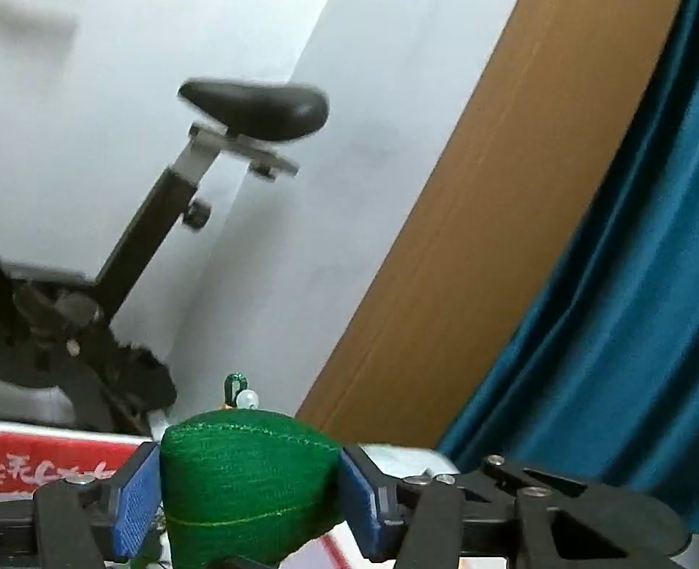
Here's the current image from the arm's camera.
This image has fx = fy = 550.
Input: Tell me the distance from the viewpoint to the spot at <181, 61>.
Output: 102.5 cm
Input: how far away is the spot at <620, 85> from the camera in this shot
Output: 79.0 cm
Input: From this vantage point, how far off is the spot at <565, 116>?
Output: 75.7 cm
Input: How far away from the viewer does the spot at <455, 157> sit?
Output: 74.7 cm
